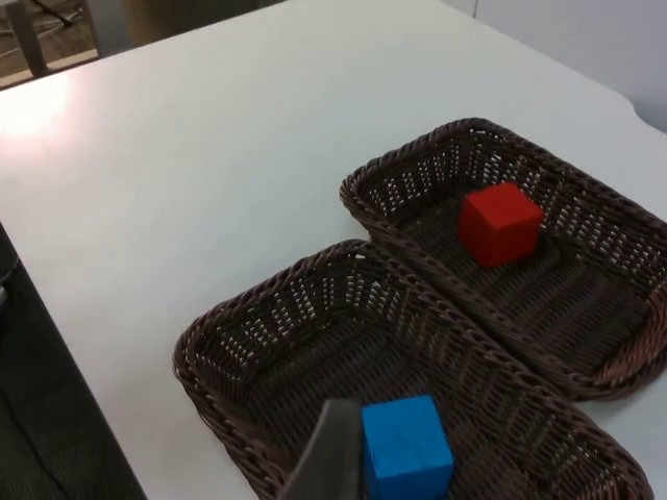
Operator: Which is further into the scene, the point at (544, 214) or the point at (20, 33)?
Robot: the point at (20, 33)
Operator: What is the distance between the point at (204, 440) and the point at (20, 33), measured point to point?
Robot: 208.6 cm
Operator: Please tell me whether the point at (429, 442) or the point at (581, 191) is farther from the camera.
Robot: the point at (581, 191)
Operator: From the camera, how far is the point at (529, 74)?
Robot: 83.1 cm
